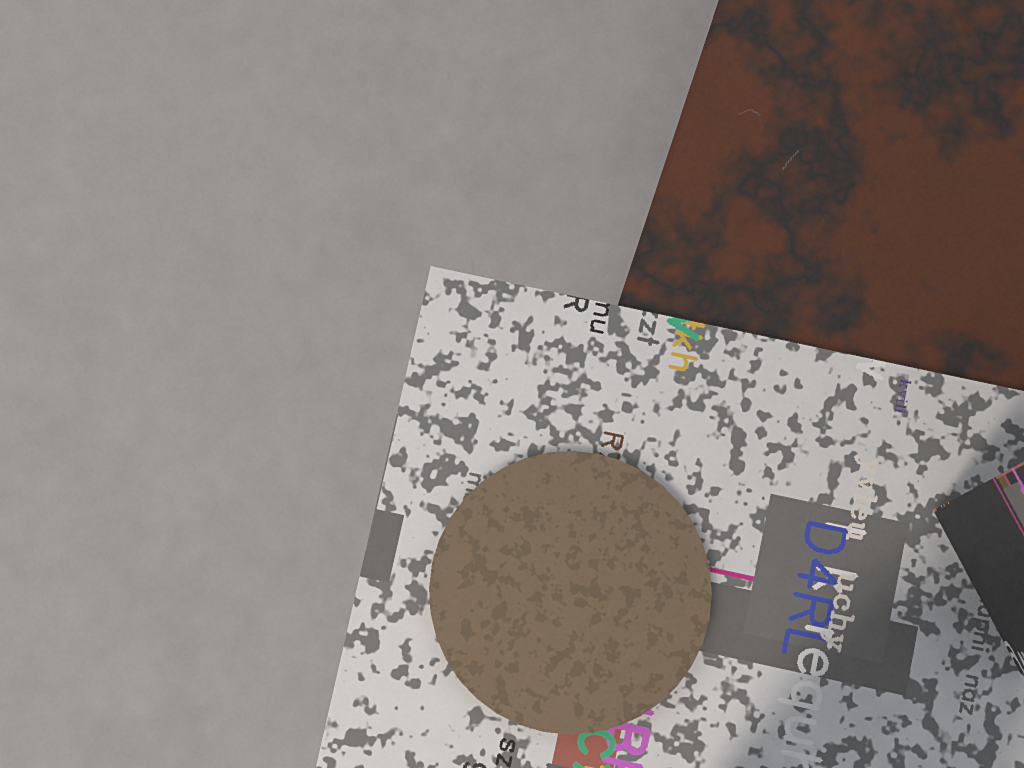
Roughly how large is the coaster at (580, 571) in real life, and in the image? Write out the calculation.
True size ~ 8.6 cm
Edge pixels: (507, 718), (633, 467)
Apparent size = sqrt((633 - 507)**2 + (718 - 467)**2) = 281 px
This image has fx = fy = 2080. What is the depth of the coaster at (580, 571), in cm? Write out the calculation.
Distance from the camera = focal length * true size / apparent size = 2080 * 8.6 / 281 = 63.7 cm
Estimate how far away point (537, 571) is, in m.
0.644
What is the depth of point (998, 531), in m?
0.583
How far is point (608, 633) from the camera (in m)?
0.641
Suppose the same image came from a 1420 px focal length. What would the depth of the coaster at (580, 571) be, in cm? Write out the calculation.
Distance from the camera = focal length * true size / apparent size = 1420 * 8.6 / 281 = 43.5 cm
